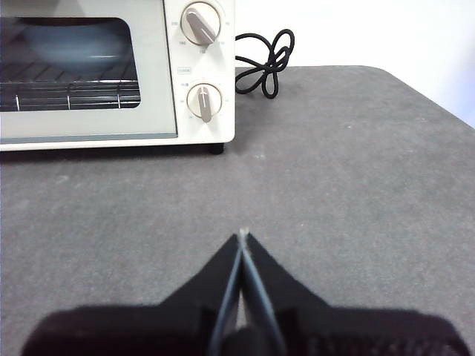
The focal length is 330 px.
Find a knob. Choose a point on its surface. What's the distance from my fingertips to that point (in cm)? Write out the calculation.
Where the fingertips would meet: pixel (243, 241), depth ~ 13.4 cm
Knob: pixel (200, 18), depth ~ 30.2 cm
Forward = object depth - fingertip depth = 30.2 - 13.4 = 16.8 cm
Right of the fingertips ~ -3.8 cm
Down from the fingertips ~ -16.9 cm
Straight-line distance = sqrt(forward**2 + right**2 + down**2) = sqrt(16.8**2 + (-3.8)**2 + (-16.9)**2) = 24.1 cm
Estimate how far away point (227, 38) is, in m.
0.319
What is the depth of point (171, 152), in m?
0.415
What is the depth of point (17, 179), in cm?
35.5
